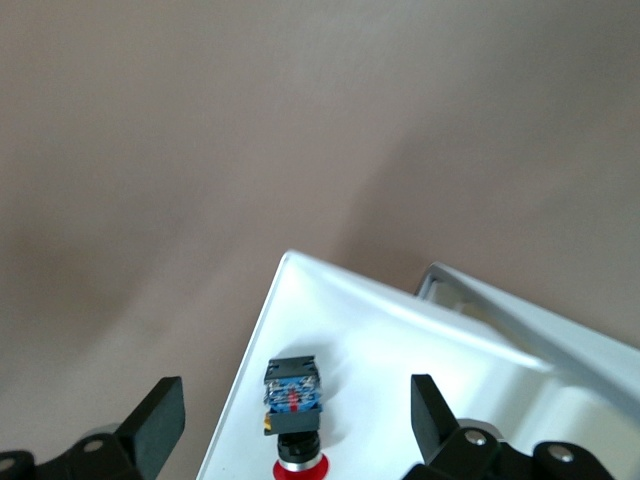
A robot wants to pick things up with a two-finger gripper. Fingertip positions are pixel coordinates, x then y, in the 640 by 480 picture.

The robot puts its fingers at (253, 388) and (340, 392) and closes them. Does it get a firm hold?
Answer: Yes

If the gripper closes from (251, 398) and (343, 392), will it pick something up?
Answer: Yes

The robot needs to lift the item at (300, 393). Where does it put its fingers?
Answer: [[255, 387], [338, 382]]

